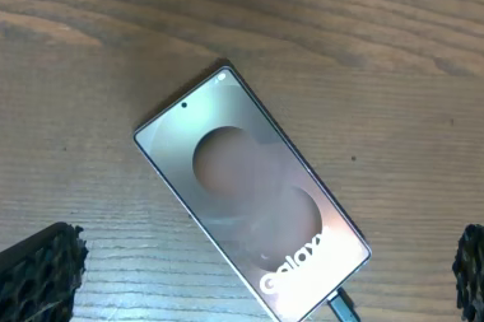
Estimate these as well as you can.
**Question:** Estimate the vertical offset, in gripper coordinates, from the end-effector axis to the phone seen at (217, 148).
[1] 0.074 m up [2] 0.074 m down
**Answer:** 2

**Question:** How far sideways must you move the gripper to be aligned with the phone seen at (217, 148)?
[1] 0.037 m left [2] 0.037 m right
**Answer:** 1

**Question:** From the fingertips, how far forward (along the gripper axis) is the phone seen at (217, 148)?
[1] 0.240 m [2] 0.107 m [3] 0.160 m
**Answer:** 3

